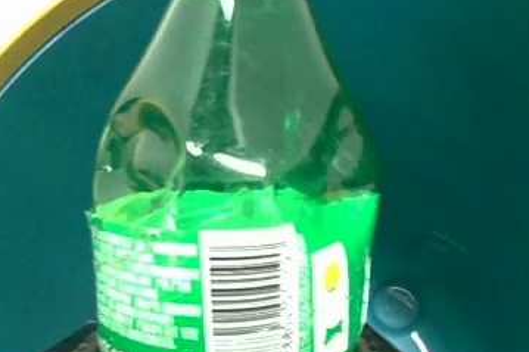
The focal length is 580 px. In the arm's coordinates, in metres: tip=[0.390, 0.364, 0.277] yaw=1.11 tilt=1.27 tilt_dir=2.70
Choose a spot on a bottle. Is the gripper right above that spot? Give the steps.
Bottle: pixel (232, 218)
Going straight down, the gripper lands at: (232, 327)
Offset right in the picture ~ 0.007 m
Offset up in the picture ~ 0.004 m
Picture right, in the arm's axes = (cos(yaw), sin(yaw)) = (cos(1.11), sin(1.11)) = (0.445, 0.896)
Picture up, in the arm's axes = (-sin(yaw), cos(yaw)) = (-0.896, 0.445)
Move = offset right * picture right + offset up * picture up = 0.007 * (0.445, 0.896) + 0.004 * (-0.896, 0.445) = (0.000, 0.008) m
Target = tip + move = (0.390, 0.364) + (0.000, 0.008) = (0.390, 0.372) m
Length of the move = sqrt(0.000**2 + 0.008**2) = 0.008 m
Lined up (within 0.02 m)? 0.008 < 0.02, so yes
